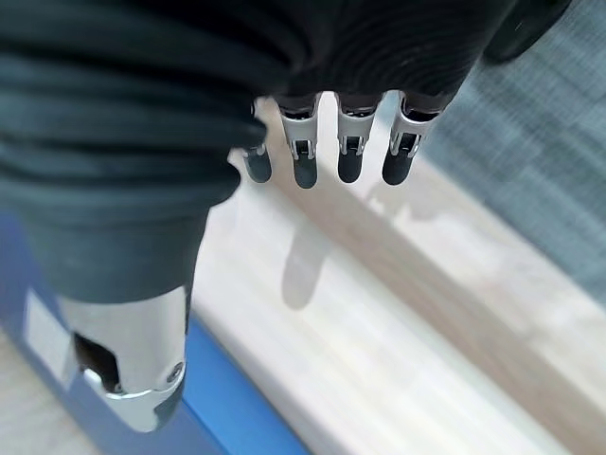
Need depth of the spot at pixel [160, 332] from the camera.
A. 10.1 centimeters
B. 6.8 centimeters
B. 6.8 centimeters
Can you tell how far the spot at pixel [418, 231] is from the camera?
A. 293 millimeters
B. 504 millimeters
B. 504 millimeters
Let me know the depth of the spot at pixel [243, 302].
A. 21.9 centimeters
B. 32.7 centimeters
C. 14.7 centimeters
A. 21.9 centimeters
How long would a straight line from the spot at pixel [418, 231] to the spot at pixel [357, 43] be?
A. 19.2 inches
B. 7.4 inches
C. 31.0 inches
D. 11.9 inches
A. 19.2 inches
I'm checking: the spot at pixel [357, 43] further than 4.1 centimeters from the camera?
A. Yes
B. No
A. Yes
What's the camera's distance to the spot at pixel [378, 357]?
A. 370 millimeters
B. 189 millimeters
B. 189 millimeters
